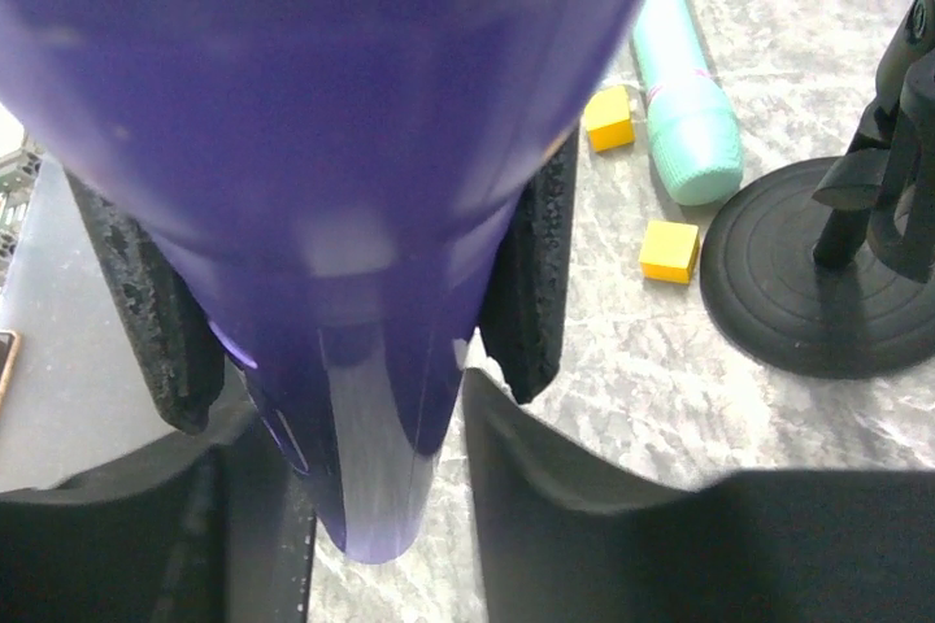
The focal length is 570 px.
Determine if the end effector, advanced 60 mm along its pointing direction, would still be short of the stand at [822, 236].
Yes.
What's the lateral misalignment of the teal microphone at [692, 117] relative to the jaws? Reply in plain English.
Centering the tool tip on the teal microphone at [692, 117] calls for a sideways translation of 162 mm right.
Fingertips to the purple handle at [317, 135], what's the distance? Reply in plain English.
From the end effector fingertips to the purple handle at [317, 135] it is 112 mm.
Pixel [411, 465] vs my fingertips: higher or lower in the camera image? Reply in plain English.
In the camera image, pixel [411, 465] appears lower than the fingertips.
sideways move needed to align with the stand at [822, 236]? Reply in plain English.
Measured sideways from the fingers, the position of the stand at [822, 236] is 202 mm right.
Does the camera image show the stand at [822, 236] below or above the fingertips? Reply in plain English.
In the camera image, the stand at [822, 236] is above the fingertips.
